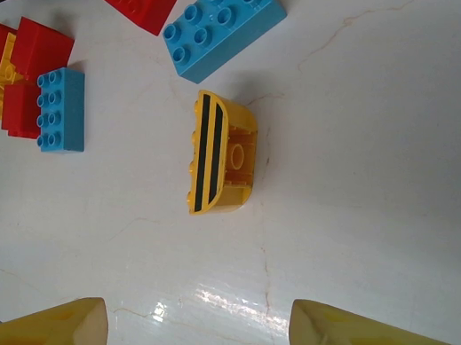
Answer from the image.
Operator: Would the hand remain short of the blue brick at (237, 9) following a 8 centimeters forward move along its axis?
[1] Yes
[2] No
Robot: 1
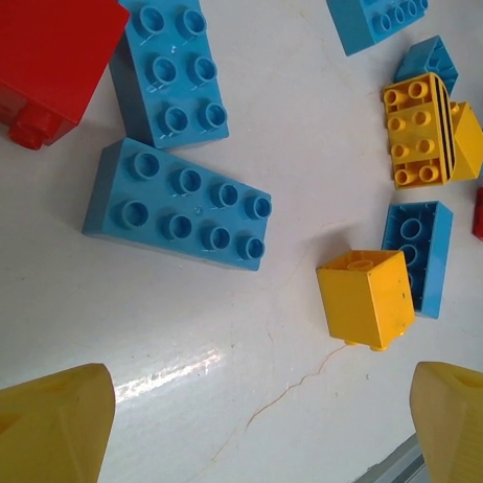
Operator: Would the hand remain short of the yellow lego at (364, 284) following a 19 centimeters forward move along its axis?
[1] Yes
[2] No
Robot: 2
